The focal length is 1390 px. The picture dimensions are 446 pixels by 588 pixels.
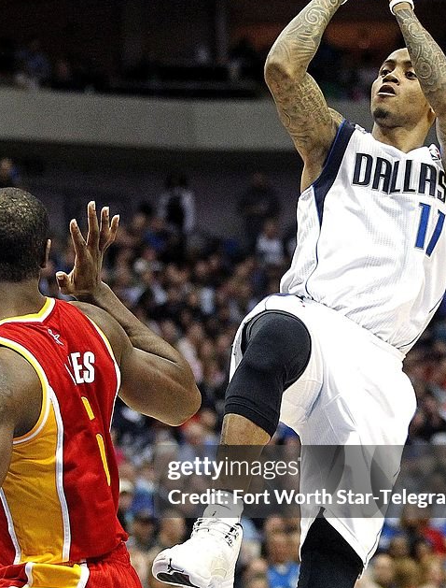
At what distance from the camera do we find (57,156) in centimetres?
2370

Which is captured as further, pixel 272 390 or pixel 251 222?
pixel 251 222

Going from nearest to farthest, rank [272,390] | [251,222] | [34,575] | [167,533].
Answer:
[34,575]
[272,390]
[167,533]
[251,222]

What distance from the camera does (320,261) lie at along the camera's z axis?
18.6 feet

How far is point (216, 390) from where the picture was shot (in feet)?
47.6

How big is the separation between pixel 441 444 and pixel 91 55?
1433 cm

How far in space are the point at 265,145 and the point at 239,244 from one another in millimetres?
1787

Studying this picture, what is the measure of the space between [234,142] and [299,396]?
18258mm

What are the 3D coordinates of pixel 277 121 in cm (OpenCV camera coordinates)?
(91, -288, 2347)

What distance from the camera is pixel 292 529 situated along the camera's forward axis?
1092 cm

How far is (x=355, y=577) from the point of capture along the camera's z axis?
17.4 feet

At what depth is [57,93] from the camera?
22350mm

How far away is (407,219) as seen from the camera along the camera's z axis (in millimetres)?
5700

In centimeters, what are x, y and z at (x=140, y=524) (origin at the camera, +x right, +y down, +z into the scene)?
(-62, 174, 1049)

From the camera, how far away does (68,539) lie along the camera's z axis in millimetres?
4339

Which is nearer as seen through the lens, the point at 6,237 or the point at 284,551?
the point at 6,237

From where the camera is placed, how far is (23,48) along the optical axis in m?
24.0

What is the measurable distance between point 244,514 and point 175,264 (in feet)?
25.0

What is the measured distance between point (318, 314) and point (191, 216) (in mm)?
18576

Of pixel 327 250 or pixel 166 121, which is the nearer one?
pixel 327 250

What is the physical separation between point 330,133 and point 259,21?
72.4 ft

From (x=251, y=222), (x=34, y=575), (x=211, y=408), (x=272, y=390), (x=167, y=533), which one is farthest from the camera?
(x=251, y=222)

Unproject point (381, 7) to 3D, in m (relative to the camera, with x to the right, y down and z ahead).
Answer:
(2.96, -5.36, 26.38)
